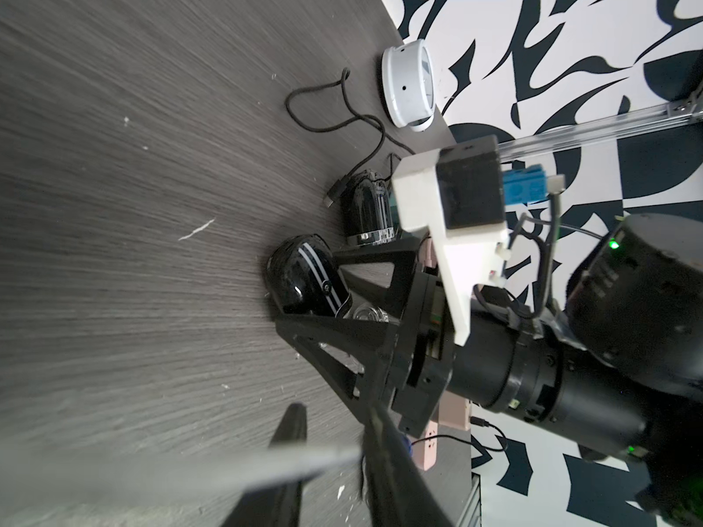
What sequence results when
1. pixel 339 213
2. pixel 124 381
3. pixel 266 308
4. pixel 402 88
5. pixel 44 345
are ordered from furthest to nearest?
1. pixel 402 88
2. pixel 339 213
3. pixel 266 308
4. pixel 124 381
5. pixel 44 345

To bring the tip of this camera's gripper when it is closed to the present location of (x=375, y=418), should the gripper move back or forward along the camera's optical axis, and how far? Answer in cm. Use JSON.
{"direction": "back", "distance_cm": 1.7}

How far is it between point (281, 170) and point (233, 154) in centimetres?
4.1

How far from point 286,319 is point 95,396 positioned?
0.09 m

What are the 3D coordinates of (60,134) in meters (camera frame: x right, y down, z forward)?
(-0.116, -0.048, 0.108)

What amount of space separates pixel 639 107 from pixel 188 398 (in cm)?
91.1

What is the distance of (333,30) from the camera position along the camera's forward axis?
0.908 ft

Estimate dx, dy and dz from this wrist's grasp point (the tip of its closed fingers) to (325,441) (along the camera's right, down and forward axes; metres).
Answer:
(-0.015, 0.091, 0.151)

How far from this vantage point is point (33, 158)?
0.10 m

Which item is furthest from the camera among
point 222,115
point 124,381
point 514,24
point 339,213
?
point 514,24

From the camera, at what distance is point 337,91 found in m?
0.28

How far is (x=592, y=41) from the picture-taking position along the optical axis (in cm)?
49.6

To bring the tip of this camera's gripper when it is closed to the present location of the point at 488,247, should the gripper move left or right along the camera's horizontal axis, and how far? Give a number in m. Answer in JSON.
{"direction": "right", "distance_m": 0.064}

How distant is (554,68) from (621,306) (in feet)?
1.98

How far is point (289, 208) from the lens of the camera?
0.720ft

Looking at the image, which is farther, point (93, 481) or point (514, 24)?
point (514, 24)

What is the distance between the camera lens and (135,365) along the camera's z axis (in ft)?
0.42

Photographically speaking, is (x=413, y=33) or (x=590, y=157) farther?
(x=590, y=157)

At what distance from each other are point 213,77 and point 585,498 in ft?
2.90

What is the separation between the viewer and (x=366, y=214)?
0.27 metres

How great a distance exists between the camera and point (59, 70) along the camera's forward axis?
10.8cm

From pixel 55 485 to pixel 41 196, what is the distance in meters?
0.10

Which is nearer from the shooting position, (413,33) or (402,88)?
(402,88)

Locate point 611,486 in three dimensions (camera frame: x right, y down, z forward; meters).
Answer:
(0.489, 0.396, 0.606)

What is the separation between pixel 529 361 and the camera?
0.519 feet

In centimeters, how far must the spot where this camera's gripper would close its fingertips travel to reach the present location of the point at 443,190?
8.9

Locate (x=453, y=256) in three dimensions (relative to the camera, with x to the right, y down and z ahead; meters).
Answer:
(0.042, -0.003, 0.128)
